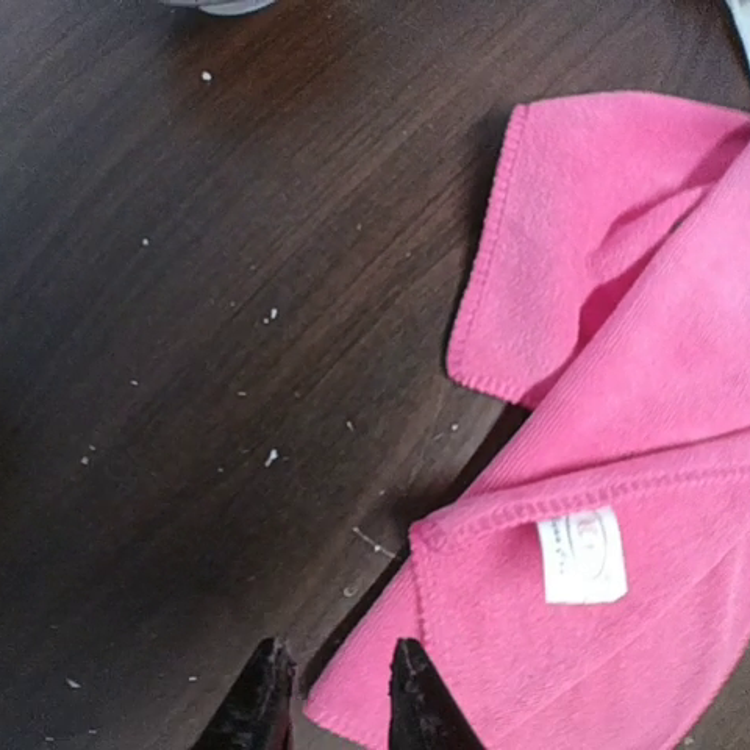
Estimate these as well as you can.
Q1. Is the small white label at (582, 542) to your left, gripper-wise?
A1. No.

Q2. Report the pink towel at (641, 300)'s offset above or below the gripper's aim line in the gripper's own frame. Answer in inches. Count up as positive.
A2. 2.0

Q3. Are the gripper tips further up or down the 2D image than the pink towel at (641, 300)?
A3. Down.

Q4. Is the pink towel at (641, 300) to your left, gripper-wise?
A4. No.

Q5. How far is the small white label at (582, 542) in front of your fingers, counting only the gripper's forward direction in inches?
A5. 1.7

